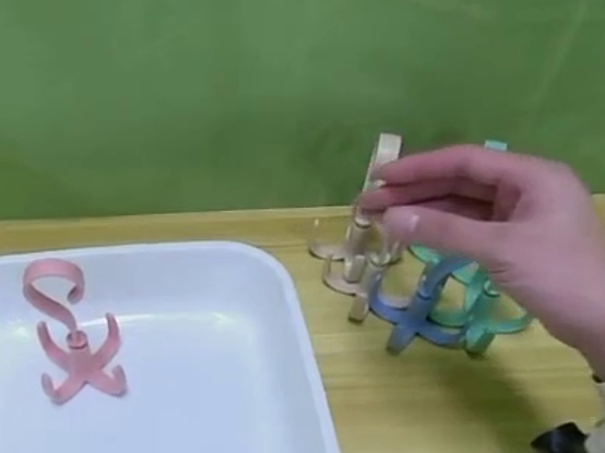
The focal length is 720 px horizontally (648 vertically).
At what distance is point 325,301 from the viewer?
58.9cm

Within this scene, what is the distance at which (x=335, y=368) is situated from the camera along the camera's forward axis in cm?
53.6

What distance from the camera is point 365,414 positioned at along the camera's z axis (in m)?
0.502

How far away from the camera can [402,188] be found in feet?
1.330

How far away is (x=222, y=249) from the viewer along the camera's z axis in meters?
0.524

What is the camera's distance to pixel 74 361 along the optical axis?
50.4 cm

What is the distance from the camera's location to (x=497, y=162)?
0.379 meters

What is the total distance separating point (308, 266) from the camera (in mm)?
611

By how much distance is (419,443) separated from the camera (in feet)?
1.605
